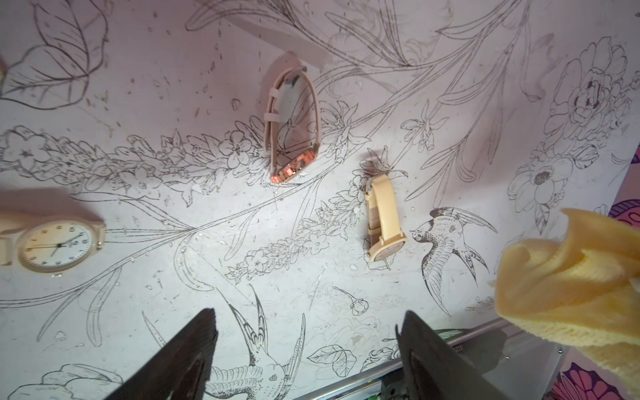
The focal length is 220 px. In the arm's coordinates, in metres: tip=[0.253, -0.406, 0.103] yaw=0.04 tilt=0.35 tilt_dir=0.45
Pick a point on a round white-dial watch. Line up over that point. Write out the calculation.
Round white-dial watch: at (55, 242)
Where the gripper would land: (272, 227)
Gap right in the image: about -0.121 m
Gap up in the image: about 0.017 m (measured in the arm's xy plane; from this camera angle, the point appears below the landing spot)
Image right, in the arm's axes = (cos(yaw), sin(yaw)) = (cos(0.04), sin(0.04)) = (0.999, 0.040)
Image up, in the arm's axes = (-sin(yaw), cos(yaw)) = (-0.040, 0.999)
Move = gap right * image right + gap up * image up = -0.121 * (0.999, 0.040) + 0.017 * (-0.040, 0.999) = (-0.122, 0.012) m
Goal = tip + move = (0.253, -0.406) + (-0.122, 0.012) = (0.131, -0.394) m
Length of the move = sqrt((-0.122)^2 + 0.012^2) = 0.123 m
Lined up to begin with (within 0.02 m)? 0.123 >= 0.02, so no
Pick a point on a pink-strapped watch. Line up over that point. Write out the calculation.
Pink-strapped watch: at (294, 124)
Where the gripper would land: (272, 227)
Gap right in the image: about 0.019 m
Gap up in the image: about 0.071 m
Image right, in the arm's axes = (cos(yaw), sin(yaw)) = (cos(0.04), sin(0.04)) = (0.999, 0.040)
Image up, in the arm's axes = (-sin(yaw), cos(yaw)) = (-0.040, 0.999)
Move = gap right * image right + gap up * image up = 0.019 * (0.999, 0.040) + 0.071 * (-0.040, 0.999) = (0.016, 0.072) m
Goal = tip + move = (0.253, -0.406) + (0.016, 0.072) = (0.269, -0.334) m
Length of the move = sqrt(0.016^2 + 0.072^2) = 0.074 m
Lined up to begin with (within 0.02 m)? 0.074 >= 0.02, so no
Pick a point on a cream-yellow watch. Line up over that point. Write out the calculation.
Cream-yellow watch: at (384, 222)
Where the gripper would land: (272, 227)
Gap right in the image: about 0.082 m
Gap up in the image: about 0.003 m
Image right, in the arm's axes = (cos(yaw), sin(yaw)) = (cos(0.04), sin(0.04)) = (0.999, 0.040)
Image up, in the arm's axes = (-sin(yaw), cos(yaw)) = (-0.040, 0.999)
Move = gap right * image right + gap up * image up = 0.082 * (0.999, 0.040) + 0.003 * (-0.040, 0.999) = (0.082, 0.006) m
Goal = tip + move = (0.253, -0.406) + (0.082, 0.006) = (0.335, -0.400) m
Length of the move = sqrt(0.082^2 + 0.006^2) = 0.082 m
Lined up to begin with (within 0.02 m)? 0.082 >= 0.02, so no
